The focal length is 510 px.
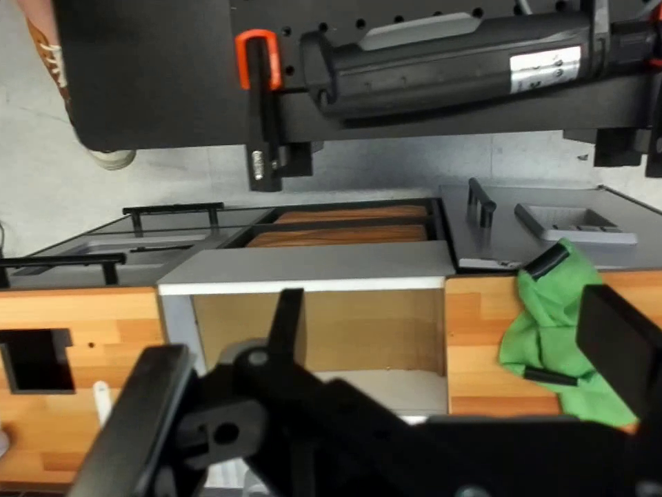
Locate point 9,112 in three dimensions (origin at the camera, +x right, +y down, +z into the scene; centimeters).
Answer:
(-74.2, -31.4, 121.7)

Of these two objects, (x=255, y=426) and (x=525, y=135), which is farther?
(x=525, y=135)

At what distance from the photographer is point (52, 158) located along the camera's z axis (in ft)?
4.031

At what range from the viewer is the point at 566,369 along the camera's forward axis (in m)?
0.487

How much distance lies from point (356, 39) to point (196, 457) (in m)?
0.311

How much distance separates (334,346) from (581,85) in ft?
1.493

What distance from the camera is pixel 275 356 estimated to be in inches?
4.51

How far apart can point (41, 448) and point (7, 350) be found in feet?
0.469

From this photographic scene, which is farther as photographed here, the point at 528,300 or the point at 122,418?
the point at 528,300

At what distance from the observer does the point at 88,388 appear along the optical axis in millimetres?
648

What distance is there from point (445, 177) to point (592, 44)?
787 millimetres

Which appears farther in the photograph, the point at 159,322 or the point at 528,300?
the point at 159,322

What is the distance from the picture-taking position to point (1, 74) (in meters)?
1.194

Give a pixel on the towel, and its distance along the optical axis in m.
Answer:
[555,345], 0.482 m

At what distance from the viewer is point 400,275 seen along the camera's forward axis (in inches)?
22.20

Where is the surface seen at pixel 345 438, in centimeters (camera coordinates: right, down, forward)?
(0.2, 3.1, 8.3)

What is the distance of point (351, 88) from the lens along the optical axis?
0.313 metres

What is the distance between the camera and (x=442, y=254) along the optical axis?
62.0 centimetres
